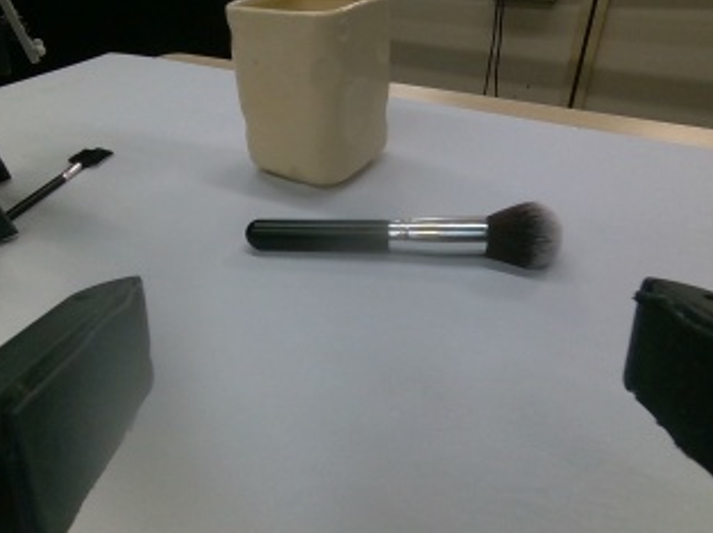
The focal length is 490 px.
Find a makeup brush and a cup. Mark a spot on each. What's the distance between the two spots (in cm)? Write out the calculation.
Makeup brush: at (518, 232), depth ≈ 24.4 cm
Cup: at (312, 32), depth ≈ 26.3 cm
Difference across the image ≈ 15.0 cm
Depth difference = 26.3 − 24.4 = 1.9 cm
Straight-line distance = √(difference across the image² + depth difference²) = √(15.0² + 1.9²) = 15.1 cm
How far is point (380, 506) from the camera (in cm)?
15.9
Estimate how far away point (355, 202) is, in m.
0.312
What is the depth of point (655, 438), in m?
0.173
